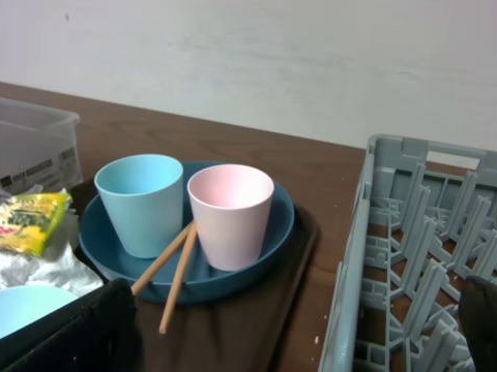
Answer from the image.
1. I need to center on the dark-blue dish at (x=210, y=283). Shift left or right?
[A] left
[B] right
[A]
2. You're trying to reach the pink cup at (x=231, y=187). Move left or right?
[A] right
[B] left
[B]
3. What's the fingertip-to-target distance if the target is the light-blue cup at (x=139, y=182)?
[A] 50.5 centimeters
[B] 28.2 centimeters
[C] 90.3 centimeters
[D] 15.8 centimeters
[B]
4. In the approach direction, what's the distance between the fingertips and the pink cup at (x=231, y=187)?
[A] 22.5 centimeters
[B] 10.9 centimeters
[A]
